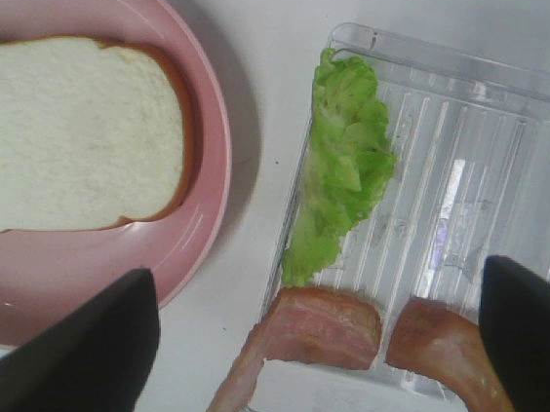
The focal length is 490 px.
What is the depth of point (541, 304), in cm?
9.3
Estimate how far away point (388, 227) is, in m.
0.277
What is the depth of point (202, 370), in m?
0.287
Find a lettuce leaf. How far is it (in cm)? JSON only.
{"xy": [349, 161], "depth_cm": 18.5}
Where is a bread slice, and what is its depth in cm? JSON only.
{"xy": [96, 144], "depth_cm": 24.8}
